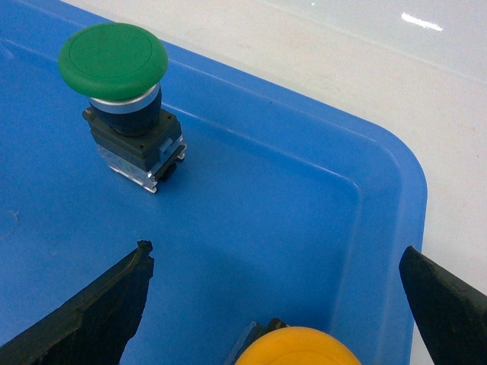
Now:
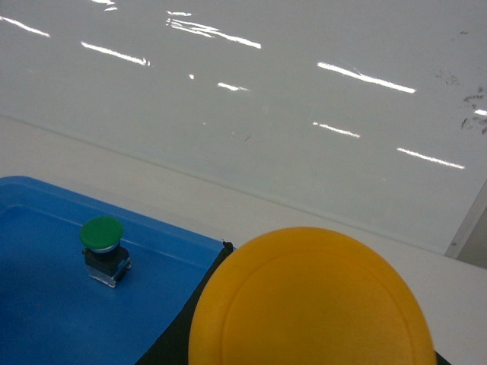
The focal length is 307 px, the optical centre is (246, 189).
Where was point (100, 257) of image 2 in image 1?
[119, 126]
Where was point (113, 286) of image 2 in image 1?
[153, 190]
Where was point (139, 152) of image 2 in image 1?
out of view
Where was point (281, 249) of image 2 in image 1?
moved
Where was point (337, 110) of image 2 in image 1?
out of view
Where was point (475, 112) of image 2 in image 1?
out of view
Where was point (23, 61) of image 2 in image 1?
out of view
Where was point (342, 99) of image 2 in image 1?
out of view
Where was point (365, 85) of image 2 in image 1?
out of view
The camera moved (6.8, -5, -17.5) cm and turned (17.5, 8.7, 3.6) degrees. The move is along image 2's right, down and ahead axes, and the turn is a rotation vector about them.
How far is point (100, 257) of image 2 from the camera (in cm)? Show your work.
Same point in image 1: (119, 126)
Lens distortion: small
Corrected for the turn = (119, 126) rotated by (-17.5, -8.7, -3.6) degrees = (61, 230)
Parallax in x = 61 - 100 = -39 px
Pixels from centre = 61 - 246 = -185 px
Depth = (focal length · move right - pixels from centre · move ahead) / parallax = (307 · 6.8 - (-185) · (-17.5)) / (-39) = (2087.6 - 3237.5) / (-39) = -1149.9 / (-39) = 29.5 cm
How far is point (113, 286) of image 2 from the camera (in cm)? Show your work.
Same point in image 1: (153, 190)
Lens distortion: small
Corrected for the turn = (153, 190) rotated by (-17.5, -8.7, -3.6) degrees = (96, 299)
Parallax in x = 96 - 113 = -17 px
Pixels from centre = 96 - 246 = -150 px
Depth = (focal length · move right - pixels from centre · move ahead) / parallax = (307 · 6.8 - (-150) · (-17.5)) / (-17) = (2087.6 - 2625) / (-17) = -537.4 / (-17) = 31.6 cm
